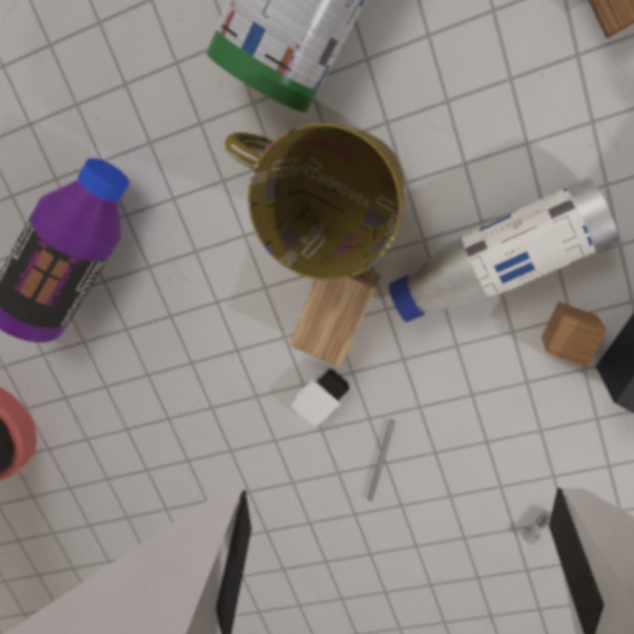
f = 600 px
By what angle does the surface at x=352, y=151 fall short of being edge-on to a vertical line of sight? 90 degrees.
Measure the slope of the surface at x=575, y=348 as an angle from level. 0 degrees.
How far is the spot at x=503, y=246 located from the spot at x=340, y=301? 11cm.
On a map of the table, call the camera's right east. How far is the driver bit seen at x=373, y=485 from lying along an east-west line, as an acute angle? 78 degrees.
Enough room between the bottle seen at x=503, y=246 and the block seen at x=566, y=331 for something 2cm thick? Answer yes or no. Yes.
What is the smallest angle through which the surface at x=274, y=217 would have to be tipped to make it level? 86 degrees.
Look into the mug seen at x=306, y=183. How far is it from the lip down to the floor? 9cm.
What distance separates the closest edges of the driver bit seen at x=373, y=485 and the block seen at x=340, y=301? 6cm.
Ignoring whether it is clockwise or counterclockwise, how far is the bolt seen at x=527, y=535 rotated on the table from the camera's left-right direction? 64 degrees.
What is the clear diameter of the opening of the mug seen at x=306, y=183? 8cm.
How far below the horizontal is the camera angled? 66 degrees.
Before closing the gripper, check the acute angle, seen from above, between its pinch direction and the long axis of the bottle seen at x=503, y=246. 27 degrees.
